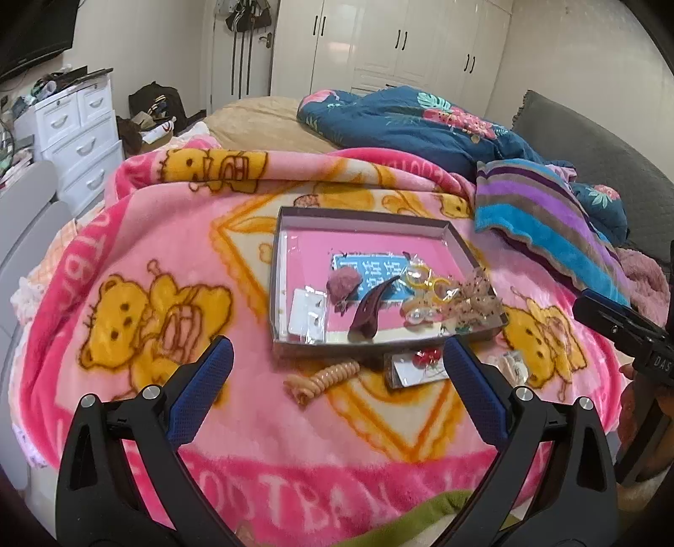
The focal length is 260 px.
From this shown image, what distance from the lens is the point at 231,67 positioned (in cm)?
219.7

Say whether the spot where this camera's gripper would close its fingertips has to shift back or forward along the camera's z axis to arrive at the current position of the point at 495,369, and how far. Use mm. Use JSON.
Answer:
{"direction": "back", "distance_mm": 53}

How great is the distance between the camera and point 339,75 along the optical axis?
80.20 inches

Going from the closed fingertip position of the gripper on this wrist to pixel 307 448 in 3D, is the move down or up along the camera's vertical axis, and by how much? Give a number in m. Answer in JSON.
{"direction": "down", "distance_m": 0.126}

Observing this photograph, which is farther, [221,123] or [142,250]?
[221,123]

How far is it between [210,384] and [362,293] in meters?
0.27

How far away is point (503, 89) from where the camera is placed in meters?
1.91

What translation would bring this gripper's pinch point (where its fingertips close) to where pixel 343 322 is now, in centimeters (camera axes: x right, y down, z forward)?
(0.8, 2.8, 17.2)

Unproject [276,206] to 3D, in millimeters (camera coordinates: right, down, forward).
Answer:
(-106, -110, 445)

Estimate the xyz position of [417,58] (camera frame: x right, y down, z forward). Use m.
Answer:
(0.813, -2.126, 1.883)

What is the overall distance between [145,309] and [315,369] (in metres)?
0.22

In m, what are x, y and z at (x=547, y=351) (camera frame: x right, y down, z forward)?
(0.339, 0.133, 0.299)

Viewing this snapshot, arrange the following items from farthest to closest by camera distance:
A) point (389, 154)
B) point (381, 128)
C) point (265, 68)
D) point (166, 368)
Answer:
point (265, 68)
point (381, 128)
point (389, 154)
point (166, 368)

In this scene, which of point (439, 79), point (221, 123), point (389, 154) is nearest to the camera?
point (389, 154)

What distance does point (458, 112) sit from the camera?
0.60 m

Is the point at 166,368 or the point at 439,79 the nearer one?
the point at 166,368

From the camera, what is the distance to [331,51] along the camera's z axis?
1.84m

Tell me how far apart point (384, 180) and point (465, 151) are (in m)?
0.28

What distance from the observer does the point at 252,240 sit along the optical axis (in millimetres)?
374

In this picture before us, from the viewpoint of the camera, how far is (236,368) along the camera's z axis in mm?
237

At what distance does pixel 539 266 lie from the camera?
1.409 ft

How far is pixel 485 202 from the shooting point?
42.3 centimetres

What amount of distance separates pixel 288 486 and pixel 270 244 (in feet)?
1.03

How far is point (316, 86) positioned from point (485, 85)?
189.1cm

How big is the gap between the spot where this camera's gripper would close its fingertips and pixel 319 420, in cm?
13.7

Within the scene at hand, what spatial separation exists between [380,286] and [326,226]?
0.15m
